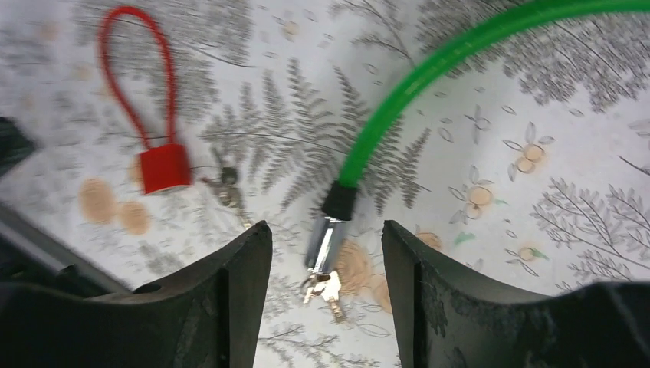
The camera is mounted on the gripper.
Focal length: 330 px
Question: Straight-line distance, gripper fingertips to the silvery barrel at (326, 241)?
Answer: Distance is 5.6 cm.

